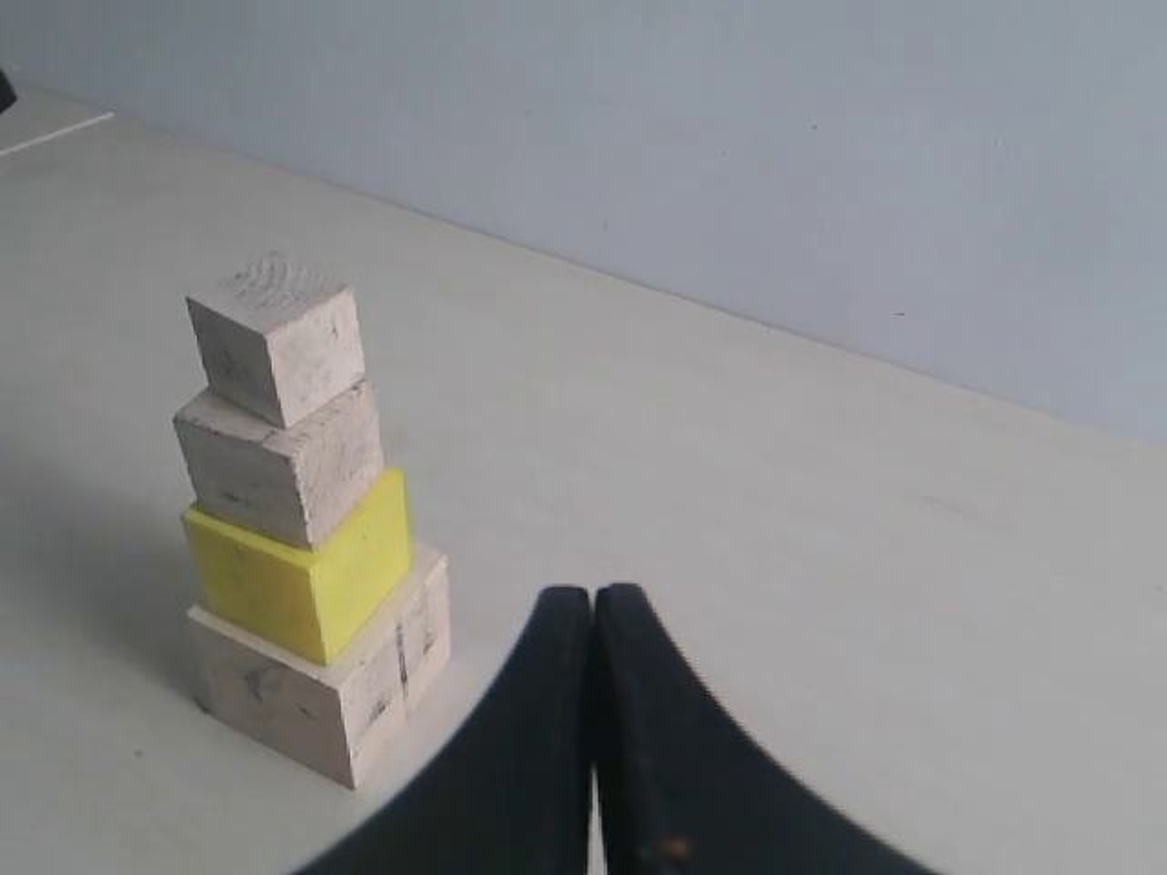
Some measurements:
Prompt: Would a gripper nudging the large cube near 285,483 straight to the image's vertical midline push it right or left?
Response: Right.

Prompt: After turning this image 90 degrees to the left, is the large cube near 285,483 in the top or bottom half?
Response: Bottom.

